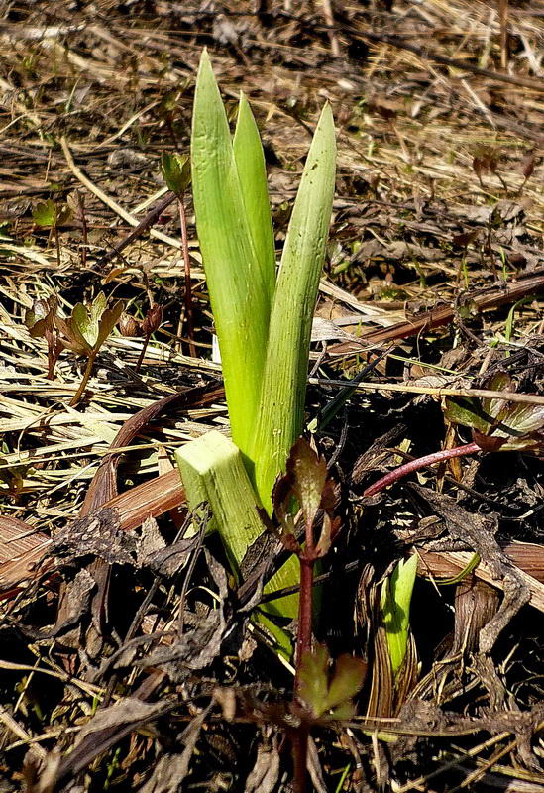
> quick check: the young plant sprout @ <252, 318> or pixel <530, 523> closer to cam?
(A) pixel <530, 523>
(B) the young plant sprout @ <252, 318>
B
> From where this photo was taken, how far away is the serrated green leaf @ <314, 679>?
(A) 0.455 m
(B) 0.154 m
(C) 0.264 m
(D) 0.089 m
C
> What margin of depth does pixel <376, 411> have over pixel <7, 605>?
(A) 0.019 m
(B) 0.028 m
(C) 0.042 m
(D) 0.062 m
D
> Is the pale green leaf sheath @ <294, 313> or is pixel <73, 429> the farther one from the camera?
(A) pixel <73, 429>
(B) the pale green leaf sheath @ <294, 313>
A
